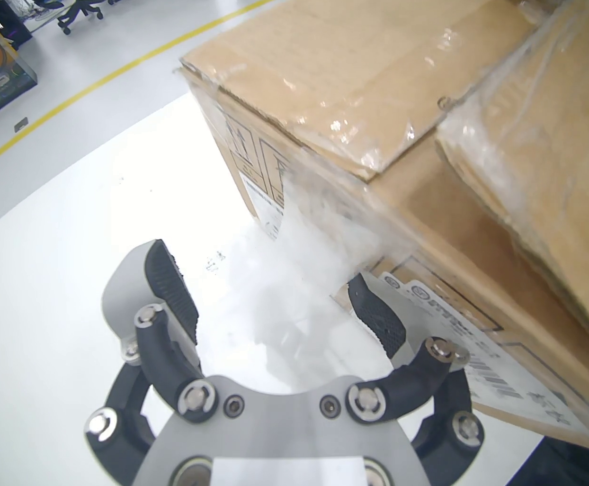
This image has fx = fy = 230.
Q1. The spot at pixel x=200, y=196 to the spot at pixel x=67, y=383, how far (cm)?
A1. 24.5 cm.

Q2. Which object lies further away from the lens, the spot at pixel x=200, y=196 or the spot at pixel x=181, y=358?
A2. The spot at pixel x=200, y=196.

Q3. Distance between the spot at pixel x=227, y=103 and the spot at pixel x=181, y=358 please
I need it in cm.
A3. 10.7 cm.

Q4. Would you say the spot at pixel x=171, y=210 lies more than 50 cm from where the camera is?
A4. No.

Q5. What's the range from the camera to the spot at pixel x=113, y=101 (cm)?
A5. 139.0 cm.

